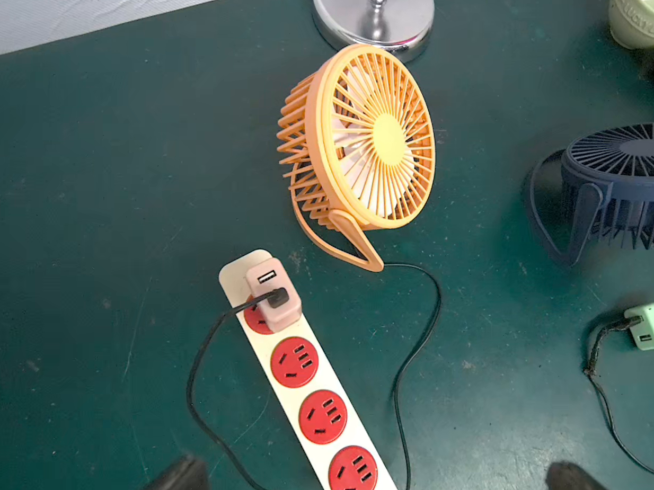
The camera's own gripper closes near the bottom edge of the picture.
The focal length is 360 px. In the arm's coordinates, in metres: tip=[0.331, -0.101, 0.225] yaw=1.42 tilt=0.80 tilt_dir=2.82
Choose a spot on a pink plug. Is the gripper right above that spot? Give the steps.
Pink plug: at (267, 278)
Spot straight below the gripper: (335, 432)
Error right in the picture: about -0.051 m
Error up in the picture: about 0.095 m
Picture right, in the arm's axes = (cos(yaw), sin(yaw)) = (cos(1.42), sin(1.42)) = (0.150, 0.989)
Picture up, in the arm's axes = (-sin(yaw), cos(yaw)) = (-0.989, 0.150)
Move = error right * picture right + error up * picture up = -0.051 * (0.150, 0.989) + 0.095 * (-0.989, 0.150) = (-0.102, -0.036) m
New position = tip + move = (0.331, -0.101) + (-0.102, -0.036) = (0.229, -0.137) m
Distance to move = sqrt((-0.102)^2 + (-0.036)^2) = 0.108 m
Lined up (within 0.02 m)? 0.108 >= 0.02, so no
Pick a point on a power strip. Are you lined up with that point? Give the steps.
Power strip: at (342, 452)
Spot straight below the gripper: (335, 432)
Error right in the picture: about 0.005 m
Error up in the picture: about -0.013 m
Picture right, in the arm's axes = (cos(yaw), sin(yaw)) = (cos(1.42), sin(1.42)) = (0.150, 0.989)
Picture up, in the arm's axes = (-sin(yaw), cos(yaw)) = (-0.989, 0.150)
Move = error right * picture right + error up * picture up = 0.005 * (0.150, 0.989) + (-0.013) * (-0.989, 0.150) = (0.014, 0.003) m
New position = tip + move = (0.331, -0.101) + (0.014, 0.003) = (0.345, -0.098) m
Distance to move = sqrt(0.014^2 + 0.003^2) = 0.014 m
Lined up (within 0.02 m)? 0.014 < 0.02, so yes
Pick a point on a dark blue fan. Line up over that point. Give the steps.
Dark blue fan: at (645, 176)
Spot straight below the gripper: (335, 432)
Error right in the picture: about 0.241 m
Error up in the picture: about 0.181 m
Picture right, in the arm's axes = (cos(yaw), sin(yaw)) = (cos(1.42), sin(1.42)) = (0.150, 0.989)
Picture up, in the arm's axes = (-sin(yaw), cos(yaw)) = (-0.989, 0.150)
Move = error right * picture right + error up * picture up = 0.241 * (0.150, 0.989) + 0.181 * (-0.989, 0.150) = (-0.143, 0.265) m
New position = tip + move = (0.331, -0.101) + (-0.143, 0.265) = (0.188, 0.164) m
Distance to move = sqrt((-0.143)^2 + 0.265^2) = 0.301 m
Lined up before moving (within 0.02 m)? 0.301 >= 0.02, so no
